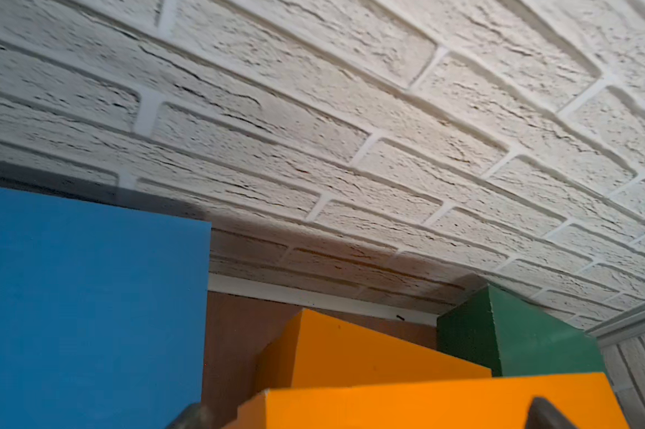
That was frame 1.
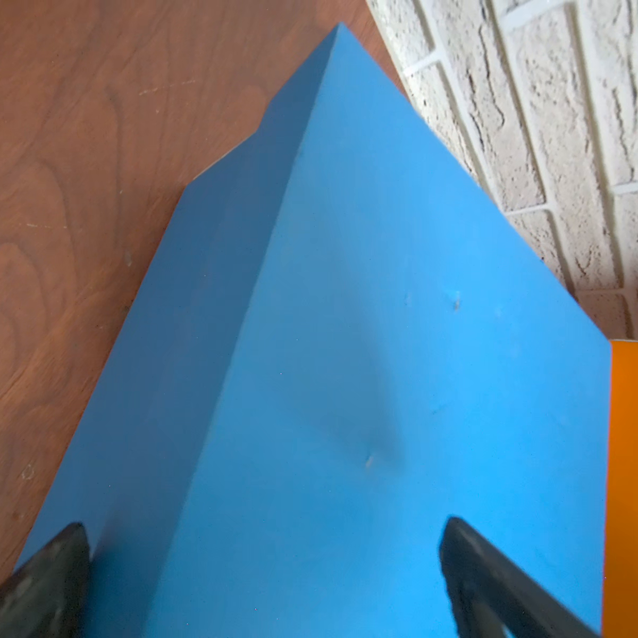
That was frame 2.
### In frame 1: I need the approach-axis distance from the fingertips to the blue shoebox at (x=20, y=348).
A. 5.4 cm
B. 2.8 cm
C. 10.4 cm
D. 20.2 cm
C

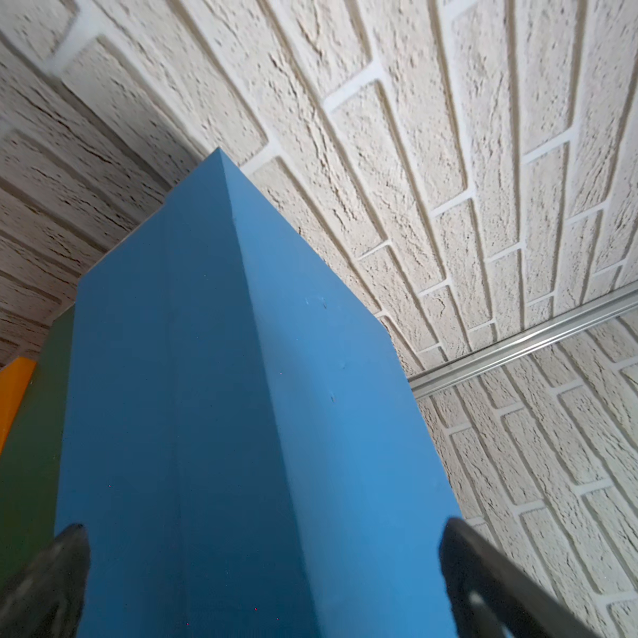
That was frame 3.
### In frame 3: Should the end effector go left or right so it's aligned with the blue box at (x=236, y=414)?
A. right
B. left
B

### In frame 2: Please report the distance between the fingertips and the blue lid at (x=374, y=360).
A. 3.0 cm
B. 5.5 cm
B

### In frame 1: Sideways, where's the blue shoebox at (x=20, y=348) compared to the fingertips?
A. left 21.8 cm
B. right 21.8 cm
A

